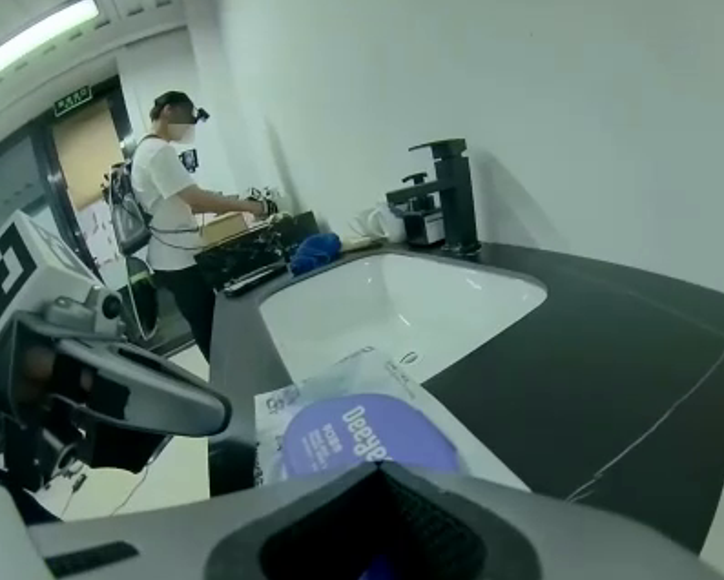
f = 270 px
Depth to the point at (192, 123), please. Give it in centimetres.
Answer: 129 centimetres
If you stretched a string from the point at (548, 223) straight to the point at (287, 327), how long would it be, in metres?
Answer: 0.45 metres
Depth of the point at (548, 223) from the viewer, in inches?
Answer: 14 inches
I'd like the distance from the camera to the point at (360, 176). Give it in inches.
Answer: 31 inches
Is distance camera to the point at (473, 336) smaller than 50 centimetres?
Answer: yes
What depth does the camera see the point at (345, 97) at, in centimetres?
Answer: 69 centimetres
